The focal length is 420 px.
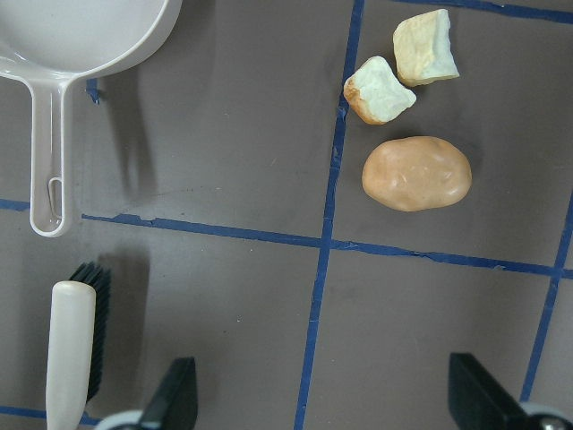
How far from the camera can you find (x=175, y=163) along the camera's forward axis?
41.2 cm

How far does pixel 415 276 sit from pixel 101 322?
33.2 cm

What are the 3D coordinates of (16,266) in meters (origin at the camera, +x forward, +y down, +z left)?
(0.437, 0.054, 0.286)

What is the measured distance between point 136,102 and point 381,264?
0.29m

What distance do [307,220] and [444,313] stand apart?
0.567 ft

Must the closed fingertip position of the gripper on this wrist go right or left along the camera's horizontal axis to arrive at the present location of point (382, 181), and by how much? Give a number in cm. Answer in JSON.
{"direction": "right", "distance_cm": 7.0}

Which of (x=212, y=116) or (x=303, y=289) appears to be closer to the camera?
(x=212, y=116)

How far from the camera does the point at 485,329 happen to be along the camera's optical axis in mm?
434

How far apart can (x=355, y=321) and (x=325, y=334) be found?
35mm

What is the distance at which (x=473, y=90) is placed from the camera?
1.281 feet

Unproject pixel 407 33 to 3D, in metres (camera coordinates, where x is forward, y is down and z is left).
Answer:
(0.358, -0.156, -0.103)

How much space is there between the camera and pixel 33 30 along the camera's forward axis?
0.39 meters

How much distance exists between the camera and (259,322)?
1.443 ft

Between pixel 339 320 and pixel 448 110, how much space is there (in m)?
0.23

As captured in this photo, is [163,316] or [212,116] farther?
[163,316]

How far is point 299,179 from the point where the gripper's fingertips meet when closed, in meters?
0.27

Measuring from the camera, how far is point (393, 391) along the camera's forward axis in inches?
17.72

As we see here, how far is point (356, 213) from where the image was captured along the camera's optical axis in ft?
1.36

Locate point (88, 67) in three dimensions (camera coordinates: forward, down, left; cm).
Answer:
(39.4, -14.0, 19.0)

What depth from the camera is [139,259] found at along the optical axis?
43.1 centimetres

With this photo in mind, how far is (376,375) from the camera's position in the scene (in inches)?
17.60

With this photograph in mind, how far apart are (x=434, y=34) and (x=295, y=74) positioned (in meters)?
0.12

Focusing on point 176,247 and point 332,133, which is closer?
point 332,133

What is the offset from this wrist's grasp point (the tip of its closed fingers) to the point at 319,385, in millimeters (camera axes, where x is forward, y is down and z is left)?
(291, 127, -22)

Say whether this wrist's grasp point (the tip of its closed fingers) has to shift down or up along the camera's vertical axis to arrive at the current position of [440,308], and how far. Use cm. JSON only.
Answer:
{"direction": "down", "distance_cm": 3.9}
